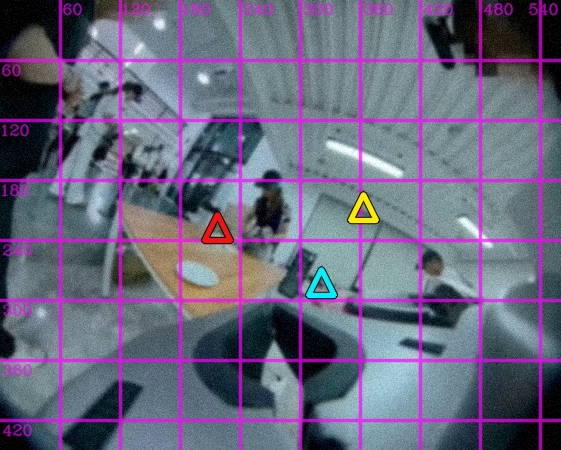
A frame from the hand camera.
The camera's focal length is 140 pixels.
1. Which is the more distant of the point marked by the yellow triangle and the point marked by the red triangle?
The point marked by the yellow triangle
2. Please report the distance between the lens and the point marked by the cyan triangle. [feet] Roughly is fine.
Approx. 11 ft
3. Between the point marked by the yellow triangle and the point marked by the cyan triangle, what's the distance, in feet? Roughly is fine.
Approx. 7 ft
